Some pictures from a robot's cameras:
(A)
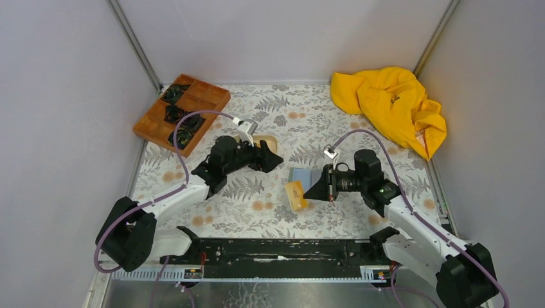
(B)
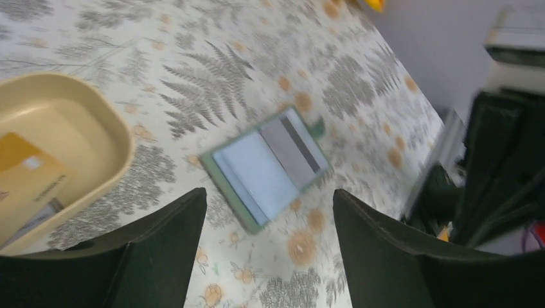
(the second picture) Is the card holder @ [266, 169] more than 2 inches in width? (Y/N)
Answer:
Y
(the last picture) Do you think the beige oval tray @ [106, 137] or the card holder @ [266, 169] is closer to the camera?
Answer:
the beige oval tray
